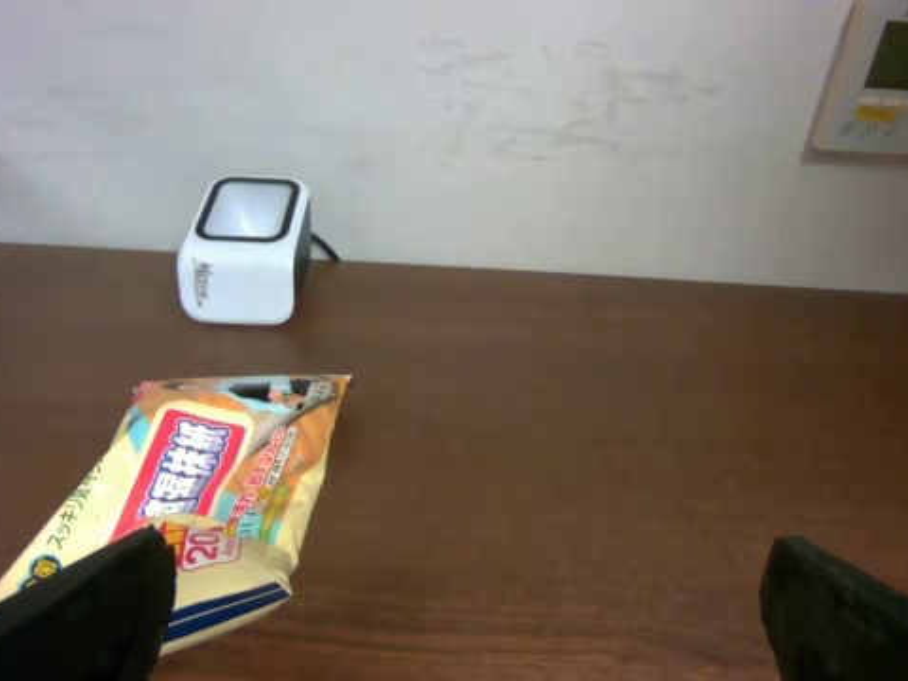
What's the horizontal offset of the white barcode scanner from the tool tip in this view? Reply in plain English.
17.3 cm to the left or so.
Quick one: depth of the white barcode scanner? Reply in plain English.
Estimated at 47.6 cm.
